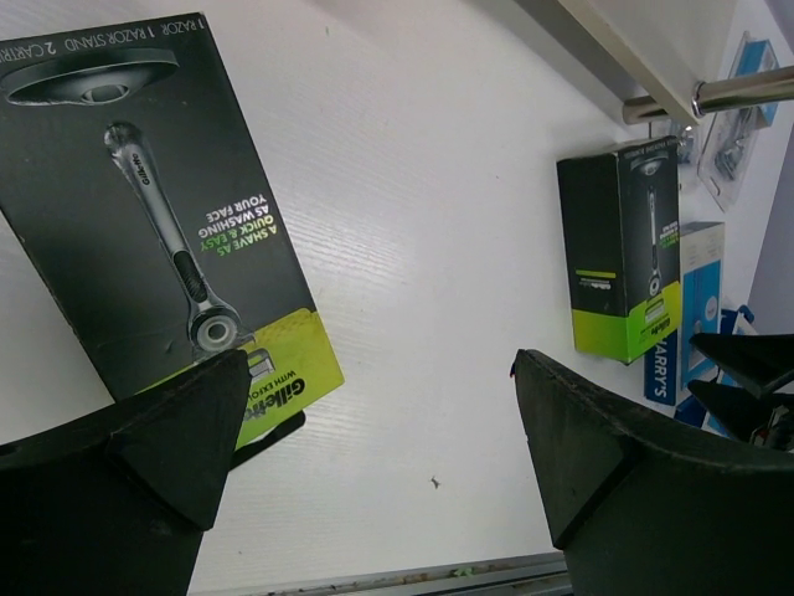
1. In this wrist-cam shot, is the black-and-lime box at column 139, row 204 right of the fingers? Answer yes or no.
no
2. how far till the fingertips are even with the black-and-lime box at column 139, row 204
That'd be 0.067m.
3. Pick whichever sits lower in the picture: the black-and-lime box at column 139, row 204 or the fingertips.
In the picture, the fingertips appear lower than the black-and-lime box at column 139, row 204.
